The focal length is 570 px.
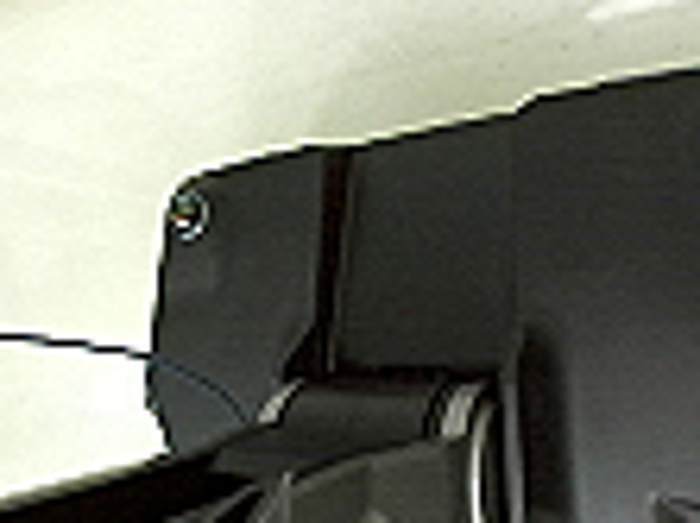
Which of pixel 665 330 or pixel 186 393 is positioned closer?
pixel 665 330

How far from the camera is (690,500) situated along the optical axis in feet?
1.183

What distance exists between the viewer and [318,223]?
0.566 m

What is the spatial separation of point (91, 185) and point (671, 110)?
1104 mm

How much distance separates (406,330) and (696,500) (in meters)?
0.253

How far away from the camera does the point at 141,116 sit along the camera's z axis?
3.740 feet

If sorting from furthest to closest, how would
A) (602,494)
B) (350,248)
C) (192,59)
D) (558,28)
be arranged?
(192,59) → (558,28) → (350,248) → (602,494)

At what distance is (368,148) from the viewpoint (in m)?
0.611

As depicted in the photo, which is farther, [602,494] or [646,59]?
[646,59]

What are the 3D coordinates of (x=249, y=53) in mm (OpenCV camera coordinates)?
(-174, -364, 1005)

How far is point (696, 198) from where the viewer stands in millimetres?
387

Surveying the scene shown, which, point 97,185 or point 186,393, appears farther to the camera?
point 97,185

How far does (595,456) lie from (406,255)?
0.789ft

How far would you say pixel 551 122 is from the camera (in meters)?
0.446

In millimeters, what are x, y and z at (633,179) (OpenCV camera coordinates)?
(210, -61, 408)

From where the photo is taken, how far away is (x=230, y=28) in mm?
1036

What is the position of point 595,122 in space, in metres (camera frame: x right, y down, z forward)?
(0.190, -0.107, 0.428)

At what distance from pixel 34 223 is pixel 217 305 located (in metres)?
0.882

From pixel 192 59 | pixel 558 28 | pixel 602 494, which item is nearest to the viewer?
pixel 602 494

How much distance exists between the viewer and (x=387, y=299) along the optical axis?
539 mm

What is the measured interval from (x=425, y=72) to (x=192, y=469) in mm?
668

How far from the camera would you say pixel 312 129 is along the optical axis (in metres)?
0.918

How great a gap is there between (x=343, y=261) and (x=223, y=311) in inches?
5.54
